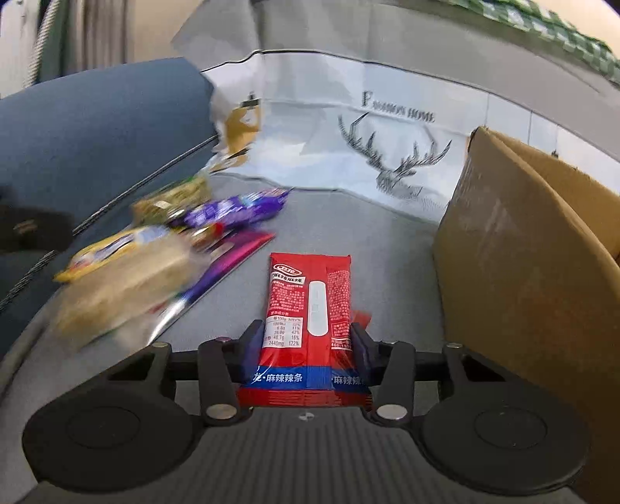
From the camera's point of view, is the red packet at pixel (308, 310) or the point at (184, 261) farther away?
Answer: The point at (184, 261)
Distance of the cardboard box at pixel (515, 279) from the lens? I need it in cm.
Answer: Around 11.7 cm
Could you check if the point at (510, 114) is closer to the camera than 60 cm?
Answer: Yes
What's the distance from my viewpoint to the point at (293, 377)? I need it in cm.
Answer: Around 12.0 cm
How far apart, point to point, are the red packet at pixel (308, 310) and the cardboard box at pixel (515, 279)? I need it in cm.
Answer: Around 10.9 cm
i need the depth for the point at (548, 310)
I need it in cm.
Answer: Around 8.5 cm
